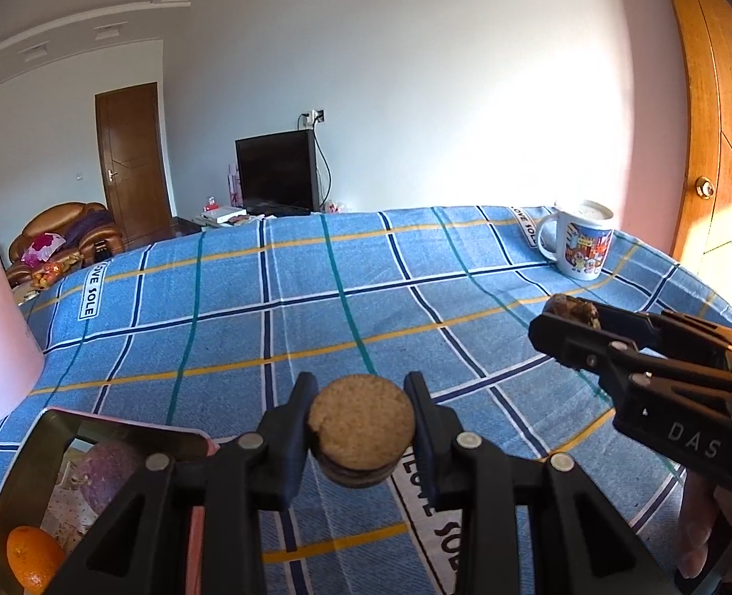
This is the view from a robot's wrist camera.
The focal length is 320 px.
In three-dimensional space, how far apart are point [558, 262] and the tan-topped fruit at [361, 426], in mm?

417 millimeters.

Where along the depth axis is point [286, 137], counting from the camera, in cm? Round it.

146 centimeters.

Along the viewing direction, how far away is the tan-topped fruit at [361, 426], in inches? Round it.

4 inches.

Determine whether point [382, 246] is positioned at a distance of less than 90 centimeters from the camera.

Yes.

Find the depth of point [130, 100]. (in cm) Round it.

252 centimeters.

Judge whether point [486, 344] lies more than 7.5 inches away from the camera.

Yes.

